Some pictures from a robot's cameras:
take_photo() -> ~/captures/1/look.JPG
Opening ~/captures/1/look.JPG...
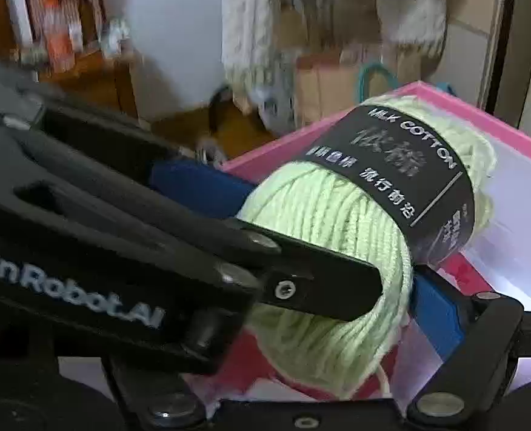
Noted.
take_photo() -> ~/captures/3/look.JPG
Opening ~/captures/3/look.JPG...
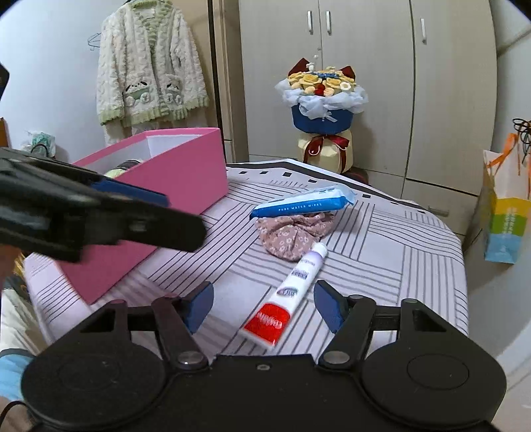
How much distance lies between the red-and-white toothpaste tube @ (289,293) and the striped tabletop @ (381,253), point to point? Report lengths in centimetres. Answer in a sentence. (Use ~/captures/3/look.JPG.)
My estimate is 13.4 cm.

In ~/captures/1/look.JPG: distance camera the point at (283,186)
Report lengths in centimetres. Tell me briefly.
Around 15.2 cm.

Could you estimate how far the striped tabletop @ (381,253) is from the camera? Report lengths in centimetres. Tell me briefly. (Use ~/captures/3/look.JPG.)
Close to 27.4 cm.

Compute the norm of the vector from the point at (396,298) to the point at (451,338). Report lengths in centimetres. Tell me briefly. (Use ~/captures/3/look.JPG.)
Around 18.7 cm, point to point.

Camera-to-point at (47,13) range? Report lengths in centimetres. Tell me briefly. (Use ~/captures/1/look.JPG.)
93.6 cm.

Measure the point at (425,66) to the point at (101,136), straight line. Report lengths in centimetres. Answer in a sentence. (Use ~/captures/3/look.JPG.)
I get 180.5 cm.

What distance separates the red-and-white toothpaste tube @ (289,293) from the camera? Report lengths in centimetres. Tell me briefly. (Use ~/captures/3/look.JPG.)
Maybe 22.3 cm.

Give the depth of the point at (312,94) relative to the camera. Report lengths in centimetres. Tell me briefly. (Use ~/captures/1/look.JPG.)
105.7 cm.

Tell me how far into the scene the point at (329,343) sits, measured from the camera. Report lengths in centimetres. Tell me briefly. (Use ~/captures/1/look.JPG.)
13.2 cm, roughly.

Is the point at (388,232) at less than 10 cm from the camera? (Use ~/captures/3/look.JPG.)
no

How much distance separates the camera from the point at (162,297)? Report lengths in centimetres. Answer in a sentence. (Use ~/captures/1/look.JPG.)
It's about 7.1 cm away.

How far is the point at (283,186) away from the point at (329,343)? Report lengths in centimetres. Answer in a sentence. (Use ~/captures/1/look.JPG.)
My estimate is 5.4 cm.

